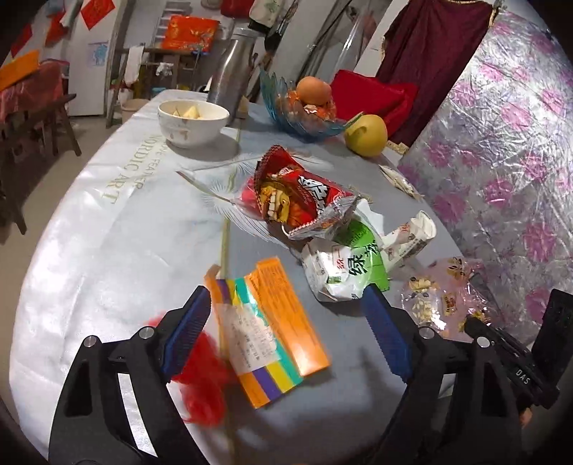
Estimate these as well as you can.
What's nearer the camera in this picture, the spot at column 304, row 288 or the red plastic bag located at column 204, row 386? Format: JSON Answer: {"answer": "red plastic bag located at column 204, row 386"}
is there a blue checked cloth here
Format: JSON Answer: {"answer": false}
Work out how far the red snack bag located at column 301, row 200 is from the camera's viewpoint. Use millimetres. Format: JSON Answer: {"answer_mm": 202}
